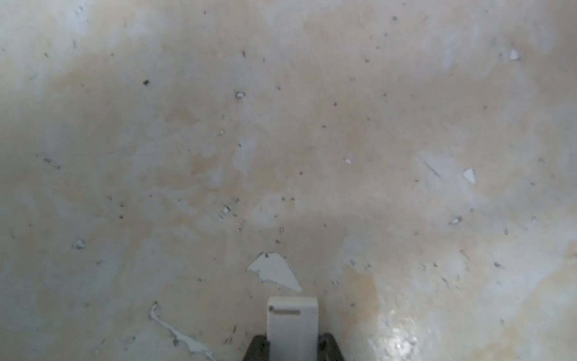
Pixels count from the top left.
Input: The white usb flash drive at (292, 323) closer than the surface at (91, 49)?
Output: Yes.
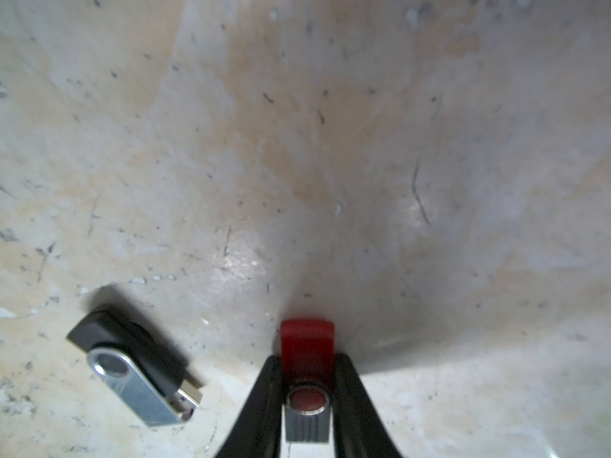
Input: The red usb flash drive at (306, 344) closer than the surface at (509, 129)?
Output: No.
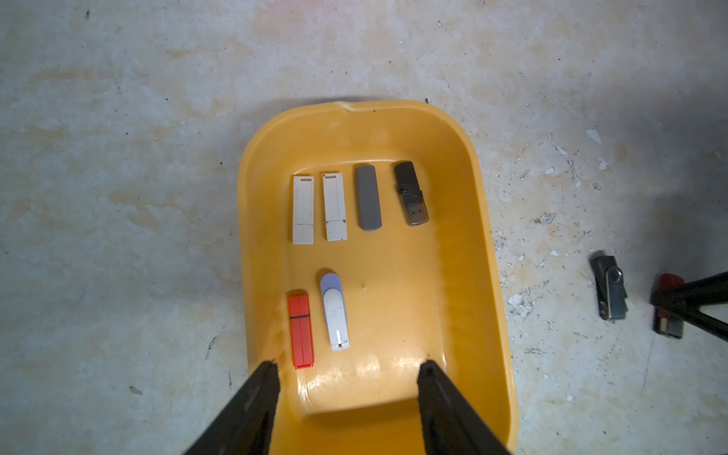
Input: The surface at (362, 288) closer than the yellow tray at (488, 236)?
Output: No.
